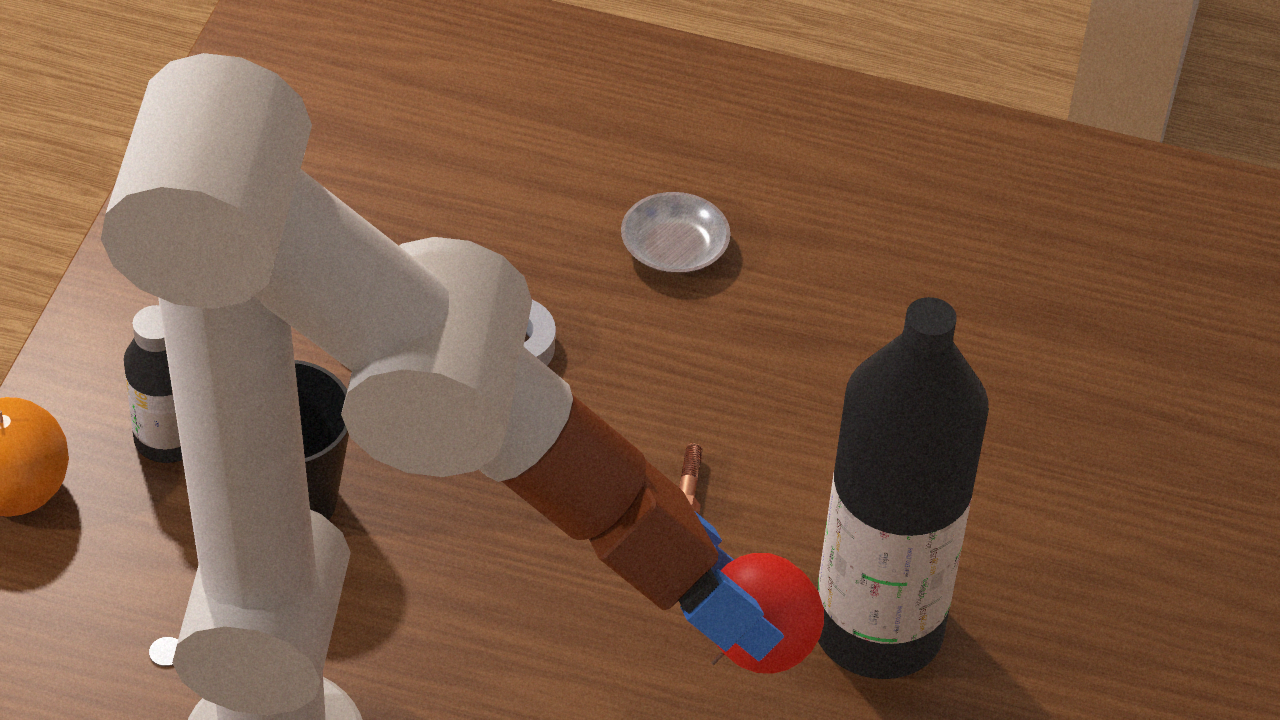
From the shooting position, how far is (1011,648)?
2.080 m

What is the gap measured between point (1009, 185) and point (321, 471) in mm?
609

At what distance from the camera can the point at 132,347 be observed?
2090mm

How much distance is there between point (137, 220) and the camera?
154.5 cm

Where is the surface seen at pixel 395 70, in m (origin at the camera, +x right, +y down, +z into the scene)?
(-0.188, -0.223, 2.411)

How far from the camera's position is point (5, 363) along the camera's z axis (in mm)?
3302

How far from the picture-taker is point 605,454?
1.712 metres

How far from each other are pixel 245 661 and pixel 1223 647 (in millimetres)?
673

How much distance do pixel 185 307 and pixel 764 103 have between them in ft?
2.863

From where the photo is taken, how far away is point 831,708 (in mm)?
2042

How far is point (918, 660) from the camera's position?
2054mm

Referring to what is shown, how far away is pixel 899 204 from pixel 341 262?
819mm

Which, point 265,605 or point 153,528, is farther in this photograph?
point 153,528

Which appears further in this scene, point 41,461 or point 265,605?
point 41,461

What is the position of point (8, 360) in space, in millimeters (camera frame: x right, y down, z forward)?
(-667, 1, 3305)

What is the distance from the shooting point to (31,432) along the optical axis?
2.075m

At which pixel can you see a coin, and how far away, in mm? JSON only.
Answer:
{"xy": [163, 651], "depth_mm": 2047}

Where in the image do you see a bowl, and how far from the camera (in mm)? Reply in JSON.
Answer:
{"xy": [675, 232], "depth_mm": 2307}

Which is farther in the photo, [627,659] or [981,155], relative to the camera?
[981,155]
